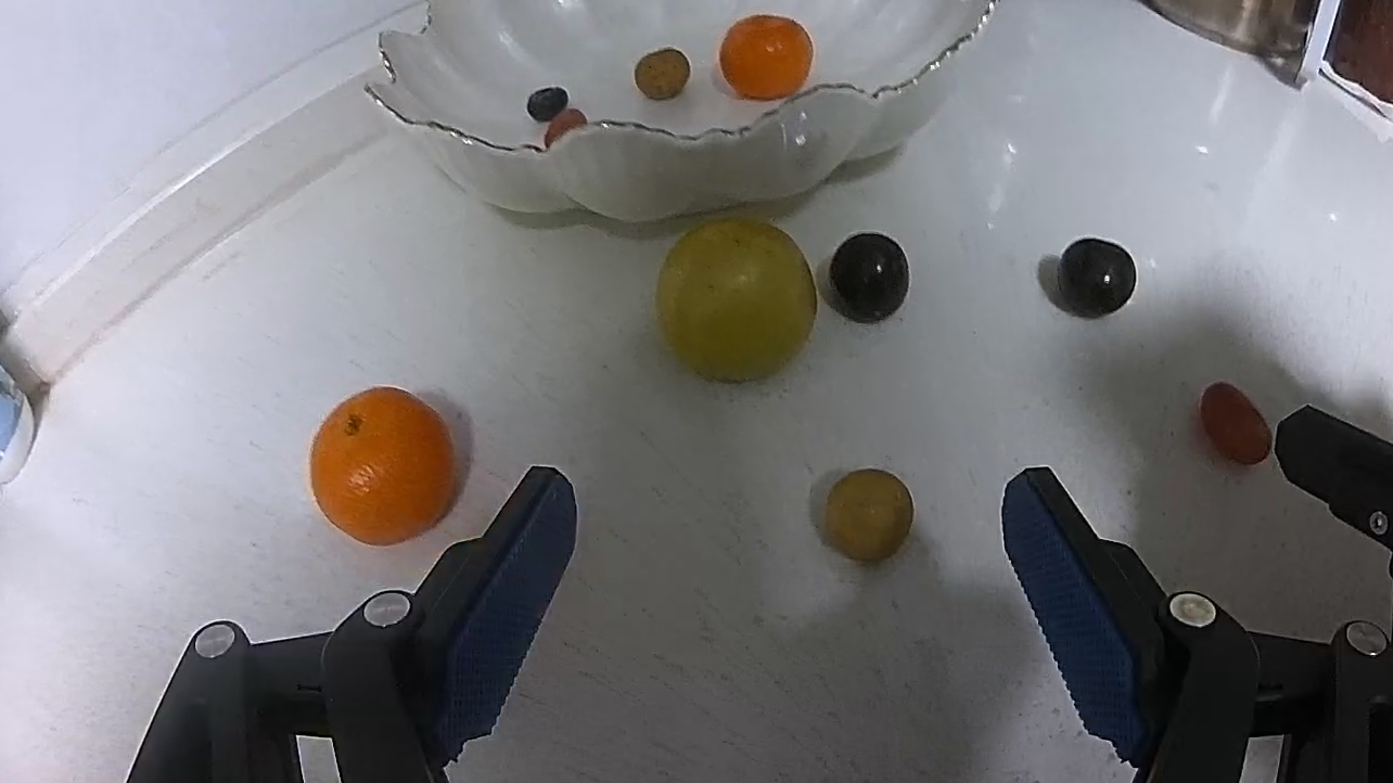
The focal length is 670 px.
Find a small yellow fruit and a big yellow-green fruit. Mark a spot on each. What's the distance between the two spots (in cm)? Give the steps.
Small yellow fruit: at (869, 514), depth ≈ 15.4 cm
Big yellow-green fruit: at (735, 297), depth ≈ 18.4 cm
Gap in the image plane ≈ 6.2 cm
Depth gap = 18.4 - 15.4 = 3.0 cm
Total distance = sqrt(gap in the image plane^2 + depth gap^2) = sqrt(6.2^2 + 3.0^2) = 6.9 cm
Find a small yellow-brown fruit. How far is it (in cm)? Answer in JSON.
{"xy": [661, 74], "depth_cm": 30.5}
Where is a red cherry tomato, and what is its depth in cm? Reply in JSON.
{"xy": [1234, 421], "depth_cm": 17.0}
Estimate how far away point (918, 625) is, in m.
0.149
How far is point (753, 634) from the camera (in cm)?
14.9
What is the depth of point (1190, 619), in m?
0.067
